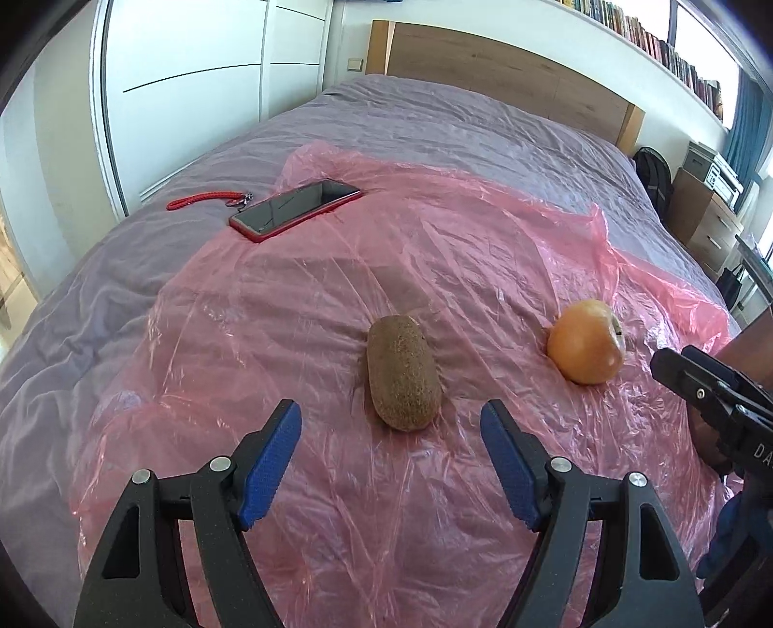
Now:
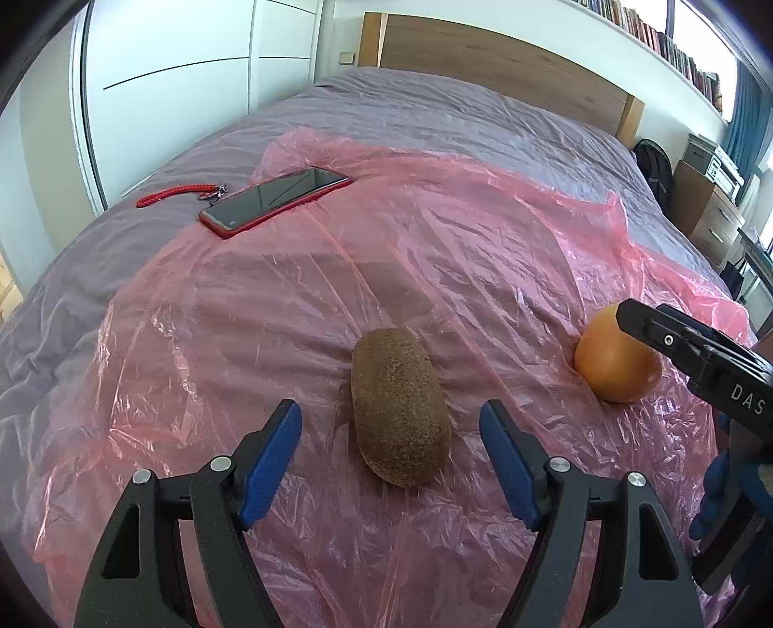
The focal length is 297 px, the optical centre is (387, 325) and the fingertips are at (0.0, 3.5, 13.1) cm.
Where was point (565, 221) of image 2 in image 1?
[549, 231]
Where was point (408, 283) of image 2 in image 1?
[410, 283]
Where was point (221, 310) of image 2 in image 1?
[263, 300]
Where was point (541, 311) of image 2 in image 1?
[519, 307]
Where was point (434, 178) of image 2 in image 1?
[434, 192]
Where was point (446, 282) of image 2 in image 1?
[440, 282]
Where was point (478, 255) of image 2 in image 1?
[468, 261]
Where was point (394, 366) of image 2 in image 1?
[399, 342]
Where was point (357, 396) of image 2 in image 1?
[371, 365]
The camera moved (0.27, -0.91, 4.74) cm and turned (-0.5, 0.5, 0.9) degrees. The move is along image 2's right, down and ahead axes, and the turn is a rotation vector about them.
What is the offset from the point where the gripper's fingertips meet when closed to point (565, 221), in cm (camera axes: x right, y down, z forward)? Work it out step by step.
Match in image 1: (549, 231)
Lens distortion: too large to triangulate
Depth by eye ≈ 25.3 cm
Right of the camera ≈ 18.4 cm
Down from the camera ≈ -10.8 cm
From the fingertips = (right, down, depth) - fingertips = (18.4, -10.8, 25.3) - (0.0, 3.5, 13.1) = (18.4, -14.3, 12.2) cm
Between the fingers? no
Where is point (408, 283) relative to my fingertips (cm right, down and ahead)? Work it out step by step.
Match in image 1: (410, 283)
Lens distortion: small
Without the rotation = (410, 283) rotated by (0.5, -0.5, -0.9) degrees = (407, 280)
Parallax in y = 280 - 283 = -3 px, too small to triangulate
Depth by eye ≈ 16.8 cm
Right of the camera = (x - centre x) * depth / focal length = (408 - 387) * 16.8 / 297 = 1.2 cm
Down from the camera = (y - centre y) * depth / focal length = (283 - 325) * 16.8 / 297 = -2.4 cm
From the fingertips = (right, down, depth) - fingertips = (1.2, -2.4, 16.8) - (0.0, 3.5, 13.1) = (1.2, -5.9, 3.7) cm
Between the fingers? no
